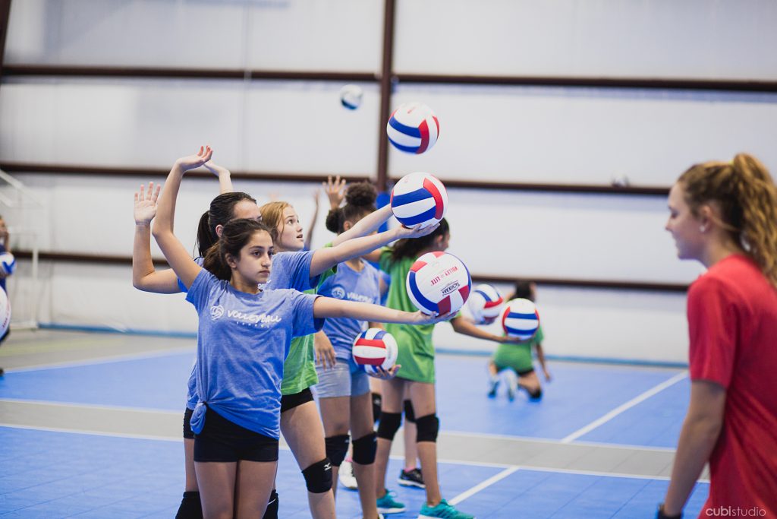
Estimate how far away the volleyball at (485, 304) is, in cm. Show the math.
Endpoints: (485, 284), (485, 324)
True size ~ 29.8 cm
Size in pixels = 324 - 284 = 40 px
Focal length ~ 880 px
Depth = focal length * true size / size in pixels = 880 * 29.8 / 40 = 655.6 cm
